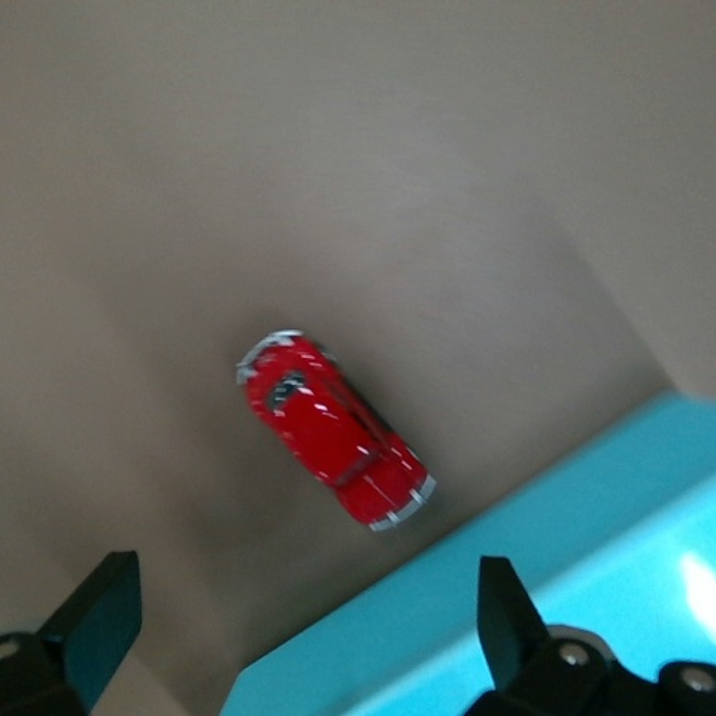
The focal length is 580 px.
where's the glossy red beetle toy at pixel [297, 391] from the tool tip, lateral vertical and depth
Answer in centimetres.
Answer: left: 1.4 cm, up: 3.2 cm, forward: 11.4 cm
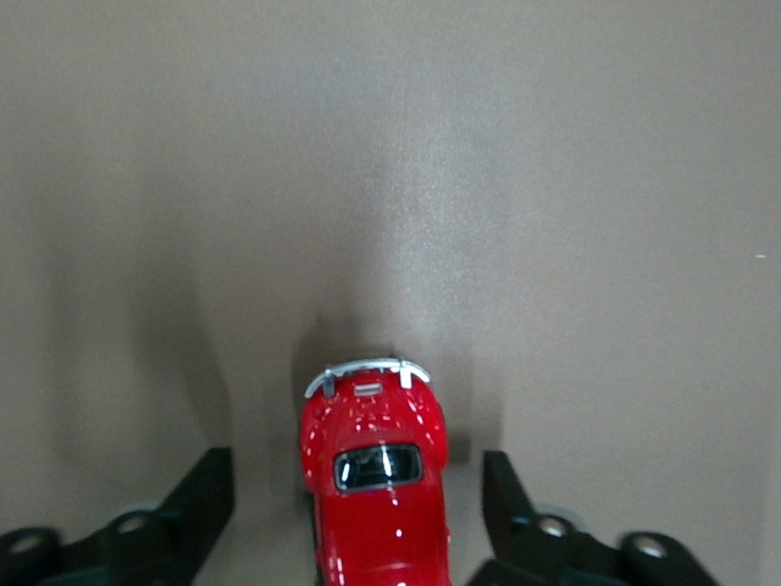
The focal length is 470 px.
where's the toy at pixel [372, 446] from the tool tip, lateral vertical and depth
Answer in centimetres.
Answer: right: 0.5 cm, up: 2.2 cm, back: 3.3 cm
